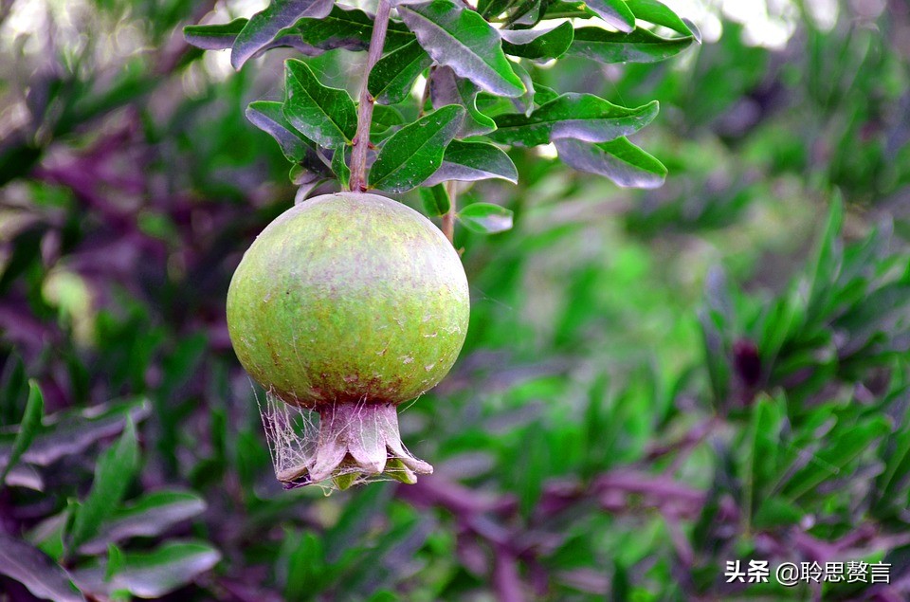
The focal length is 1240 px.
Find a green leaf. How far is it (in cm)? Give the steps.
Position in the image: (573, 120)
Edge pixels: (489, 136), (656, 113)
Size in the image = sqrt((656 - 489)^2 + (136 - 113)^2) = 169 px
Physical size ≈ 4.5 cm
Depth = focal length * physical size / size in the image = 1240 * 4.5 / 169 = 33.0 cm
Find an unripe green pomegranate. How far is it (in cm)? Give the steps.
Position in the image: (350, 323)
Edge pixels: (344, 192), (350, 480)
Size in the image = sqrt((350 - 344)^2 + (480 - 192)^2) = 288 px
Physical size ≈ 6.9 cm
Depth = focal length * physical size / size in the image = 1240 * 6.9 / 288 = 29.7 cm
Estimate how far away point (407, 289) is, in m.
0.30
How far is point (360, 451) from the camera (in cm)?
30.7
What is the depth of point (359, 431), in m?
0.31
